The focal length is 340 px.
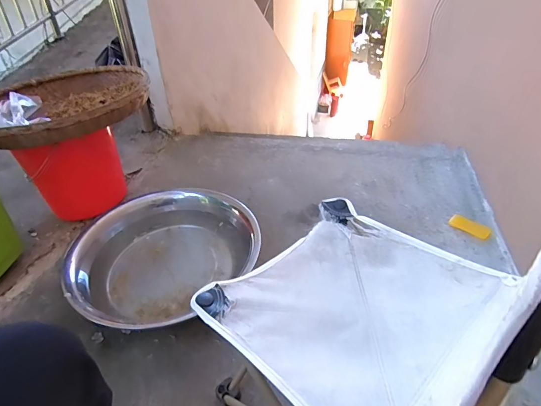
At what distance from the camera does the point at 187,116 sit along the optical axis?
159.2 centimetres

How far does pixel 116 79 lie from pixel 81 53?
1351mm

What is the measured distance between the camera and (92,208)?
3.638ft

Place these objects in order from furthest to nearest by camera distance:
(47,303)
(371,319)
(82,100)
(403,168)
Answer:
(403,168)
(82,100)
(47,303)
(371,319)

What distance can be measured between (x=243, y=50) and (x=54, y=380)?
2.251 m

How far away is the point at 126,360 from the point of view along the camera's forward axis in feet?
2.365

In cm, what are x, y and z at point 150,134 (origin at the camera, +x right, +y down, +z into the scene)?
(-55.9, -32.0, 156.6)

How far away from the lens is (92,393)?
1.170ft

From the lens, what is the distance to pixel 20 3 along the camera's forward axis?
2.067m

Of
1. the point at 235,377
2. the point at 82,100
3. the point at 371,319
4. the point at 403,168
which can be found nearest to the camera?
the point at 371,319

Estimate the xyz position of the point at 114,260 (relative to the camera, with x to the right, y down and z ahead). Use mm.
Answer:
(-404, 148, 881)

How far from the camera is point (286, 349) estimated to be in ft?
1.512

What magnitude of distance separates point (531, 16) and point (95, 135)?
5.822 ft

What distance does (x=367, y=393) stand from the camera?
1.327ft

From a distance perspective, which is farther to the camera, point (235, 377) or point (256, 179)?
point (256, 179)

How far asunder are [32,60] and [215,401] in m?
2.612

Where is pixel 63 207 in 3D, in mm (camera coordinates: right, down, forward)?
(-639, 14, 1042)

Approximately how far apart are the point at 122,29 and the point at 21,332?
1319 mm

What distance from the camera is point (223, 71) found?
2051 millimetres

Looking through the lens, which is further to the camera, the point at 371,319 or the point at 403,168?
the point at 403,168

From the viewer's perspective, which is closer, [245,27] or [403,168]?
[403,168]

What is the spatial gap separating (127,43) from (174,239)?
2.969 ft

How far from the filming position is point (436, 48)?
2097mm
